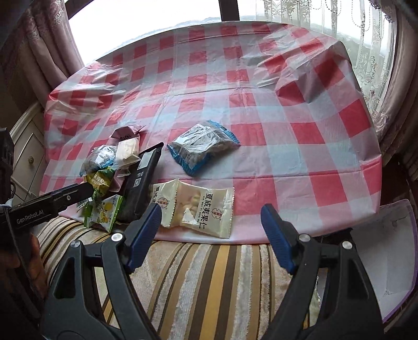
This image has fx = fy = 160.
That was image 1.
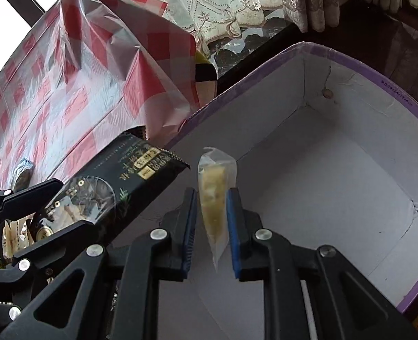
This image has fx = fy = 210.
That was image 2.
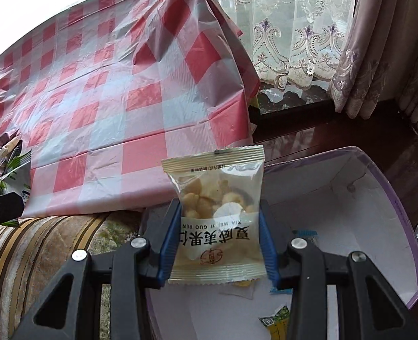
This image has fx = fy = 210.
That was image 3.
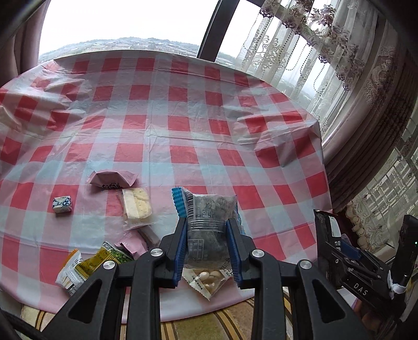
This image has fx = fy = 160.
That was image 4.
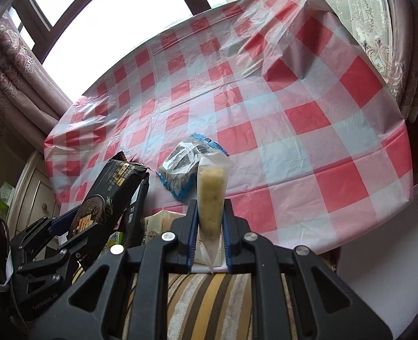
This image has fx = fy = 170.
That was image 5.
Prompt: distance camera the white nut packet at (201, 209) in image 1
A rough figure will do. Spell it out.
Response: Eighteen centimetres

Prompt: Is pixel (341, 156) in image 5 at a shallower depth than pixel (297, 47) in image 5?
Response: Yes

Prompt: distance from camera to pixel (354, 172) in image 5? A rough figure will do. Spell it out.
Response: Fourteen centimetres

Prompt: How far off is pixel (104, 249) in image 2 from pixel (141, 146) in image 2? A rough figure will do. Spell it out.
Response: Nine centimetres

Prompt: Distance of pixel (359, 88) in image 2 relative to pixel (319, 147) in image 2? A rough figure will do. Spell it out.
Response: Ten centimetres

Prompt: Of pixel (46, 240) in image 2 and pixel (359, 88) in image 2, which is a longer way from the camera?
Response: Pixel (359, 88) in image 2

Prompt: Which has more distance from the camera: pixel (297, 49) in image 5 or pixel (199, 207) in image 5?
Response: Pixel (297, 49) in image 5

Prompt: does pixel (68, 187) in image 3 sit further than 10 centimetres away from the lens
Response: Yes

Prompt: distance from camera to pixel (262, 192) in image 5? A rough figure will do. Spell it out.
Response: Eighteen centimetres

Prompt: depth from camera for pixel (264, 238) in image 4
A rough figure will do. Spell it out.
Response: Twenty-five centimetres

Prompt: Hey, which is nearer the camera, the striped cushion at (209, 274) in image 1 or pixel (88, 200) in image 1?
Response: The striped cushion at (209, 274) in image 1

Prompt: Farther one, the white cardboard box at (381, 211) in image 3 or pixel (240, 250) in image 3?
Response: The white cardboard box at (381, 211) in image 3

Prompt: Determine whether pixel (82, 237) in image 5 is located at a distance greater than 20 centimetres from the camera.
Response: No

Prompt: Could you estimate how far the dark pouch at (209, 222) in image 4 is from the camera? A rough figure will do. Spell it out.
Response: Eleven centimetres

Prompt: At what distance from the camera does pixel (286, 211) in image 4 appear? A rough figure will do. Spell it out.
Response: Thirty-one centimetres

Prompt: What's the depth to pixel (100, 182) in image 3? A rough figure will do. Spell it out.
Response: Twenty-two centimetres

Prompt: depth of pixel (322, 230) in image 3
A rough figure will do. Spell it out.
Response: Twenty-nine centimetres

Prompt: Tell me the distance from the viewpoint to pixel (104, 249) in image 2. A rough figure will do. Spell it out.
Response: Seven centimetres

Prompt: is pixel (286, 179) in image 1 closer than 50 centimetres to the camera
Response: Yes

